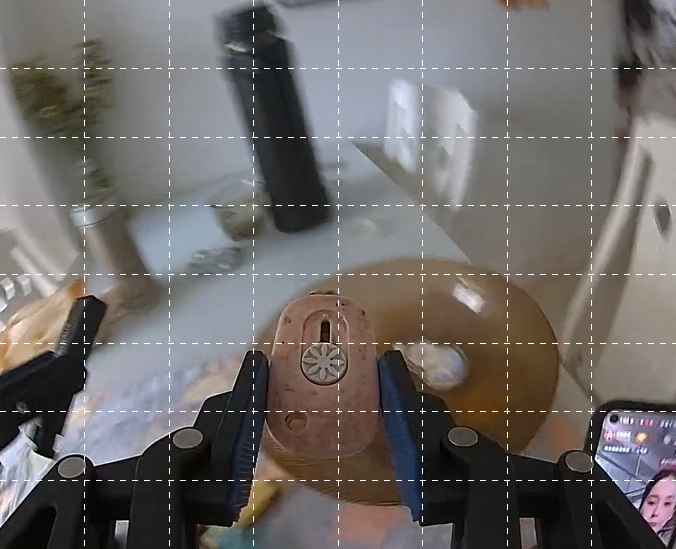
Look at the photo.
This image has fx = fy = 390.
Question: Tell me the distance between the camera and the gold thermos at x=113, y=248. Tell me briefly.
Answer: Roughly 51.5 centimetres.

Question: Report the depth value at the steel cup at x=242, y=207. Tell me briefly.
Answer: Roughly 65.1 centimetres.

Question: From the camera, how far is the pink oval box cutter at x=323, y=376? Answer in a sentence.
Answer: The depth is 12.0 centimetres.

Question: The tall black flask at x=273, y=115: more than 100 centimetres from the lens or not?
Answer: Nope

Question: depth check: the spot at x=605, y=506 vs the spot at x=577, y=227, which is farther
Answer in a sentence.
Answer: That would be the spot at x=577, y=227.

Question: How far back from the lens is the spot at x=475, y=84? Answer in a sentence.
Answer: Its depth is about 104.3 centimetres.

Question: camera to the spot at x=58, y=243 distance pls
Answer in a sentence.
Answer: That's 82.6 centimetres.

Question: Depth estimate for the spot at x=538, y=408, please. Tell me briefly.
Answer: Approximately 26.0 centimetres.

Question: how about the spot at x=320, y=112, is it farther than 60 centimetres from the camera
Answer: Yep

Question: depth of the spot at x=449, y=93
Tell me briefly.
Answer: 66.7 centimetres from the camera.

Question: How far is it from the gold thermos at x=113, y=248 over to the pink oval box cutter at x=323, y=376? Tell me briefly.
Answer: Straight line: 51.7 centimetres.

